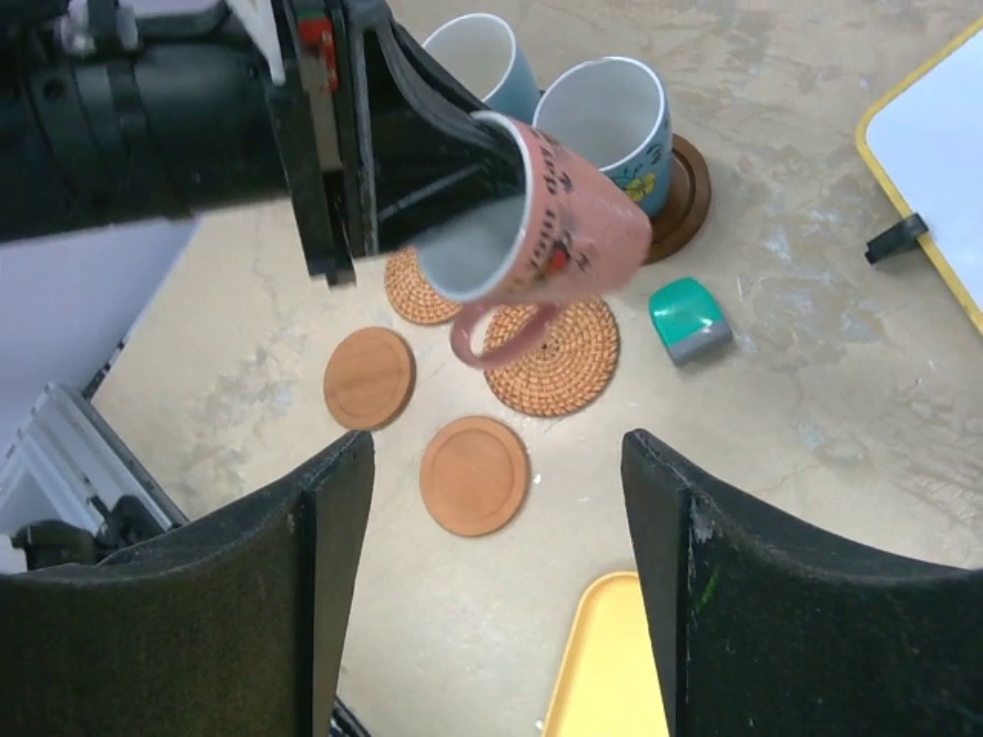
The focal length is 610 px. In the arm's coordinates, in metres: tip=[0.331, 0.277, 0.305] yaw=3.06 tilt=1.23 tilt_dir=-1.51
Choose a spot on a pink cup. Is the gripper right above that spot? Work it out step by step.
Pink cup: at (550, 246)
Spot straight below the gripper: (664, 518)
Offset right in the picture ≈ 0.002 m
Offset up in the picture ≈ 0.078 m
Picture right, in the arm's axes = (cos(yaw), sin(yaw)) = (cos(3.06), sin(3.06)) = (-0.997, 0.082)
Picture up, in the arm's axes = (-sin(yaw), cos(yaw)) = (-0.082, -0.997)
Move = offset right × picture right + offset up × picture up = 0.002 × (-0.997, 0.082) + 0.078 × (-0.082, -0.997) = (-0.008, -0.078) m
Target = tip + move = (0.331, 0.277) + (-0.008, -0.078) = (0.323, 0.199) m
Distance to move = √((-0.008)² + (-0.078)²) = 0.078 m
Lined up (within 0.02 m)? 0.078 ≥ 0.02, so no
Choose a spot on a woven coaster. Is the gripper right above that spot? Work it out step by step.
Woven coaster: at (561, 376)
Spot straight below the gripper: (664, 518)
Offset right in the picture ≈ -0.065 m
Offset up in the picture ≈ 0.105 m
Picture right, in the arm's axes = (cos(yaw), sin(yaw)) = (cos(3.06), sin(3.06)) = (-0.997, 0.082)
Picture up, in the arm's axes = (-sin(yaw), cos(yaw)) = (-0.082, -0.997)
Move = offset right × picture right + offset up × picture up = -0.065 × (-0.997, 0.082) + 0.105 × (-0.082, -0.997) = (0.056, -0.110) m
Target = tip + move = (0.331, 0.277) + (0.056, -0.110) = (0.387, 0.167) m
Distance to move = √(0.056² + (-0.110)²) = 0.123 m
Lined up (within 0.02 m)? 0.123 ≥ 0.02, so no
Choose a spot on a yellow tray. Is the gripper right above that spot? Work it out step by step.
Yellow tray: at (605, 694)
Spot straight below the gripper: (664, 518)
Offset right in the picture ≈ -0.047 m
Offset up in the picture ≈ -0.110 m
Picture right, in the arm's axes = (cos(yaw), sin(yaw)) = (cos(3.06), sin(3.06)) = (-0.997, 0.082)
Picture up, in the arm's axes = (-sin(yaw), cos(yaw)) = (-0.082, -0.997)
Move = offset right × picture right + offset up × picture up = -0.047 × (-0.997, 0.082) + (-0.110) × (-0.082, -0.997) = (0.056, 0.106) m
Target = tip + move = (0.331, 0.277) + (0.056, 0.106) = (0.387, 0.383) m
Distance to move = √(0.056² + 0.106²) = 0.120 m
Lined up (within 0.02 m)? 0.120 ≥ 0.02, so no
